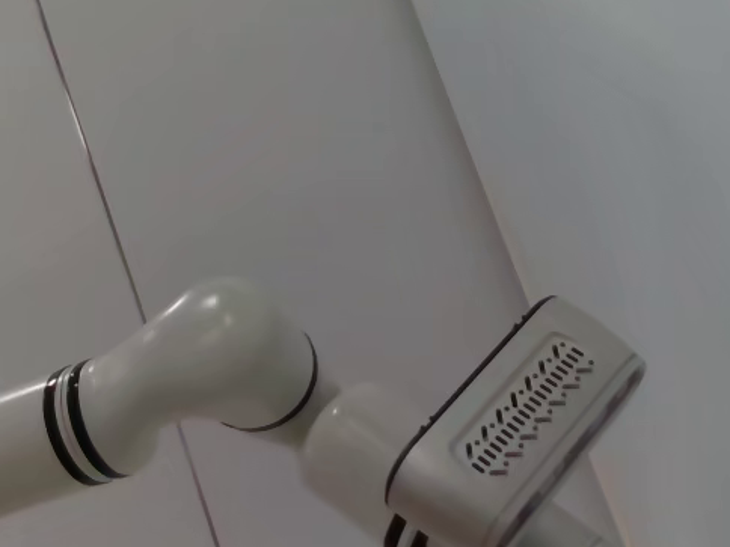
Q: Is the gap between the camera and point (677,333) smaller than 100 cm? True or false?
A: True.
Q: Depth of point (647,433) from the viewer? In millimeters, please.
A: Looks like 786 mm.
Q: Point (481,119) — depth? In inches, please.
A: 35.6 in or so.
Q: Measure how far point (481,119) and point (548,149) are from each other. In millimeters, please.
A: Around 103 mm, point to point.
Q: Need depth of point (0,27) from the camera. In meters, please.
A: Approximately 0.895 m.
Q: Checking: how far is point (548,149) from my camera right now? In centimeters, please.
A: It's roughly 82.5 cm from the lens.
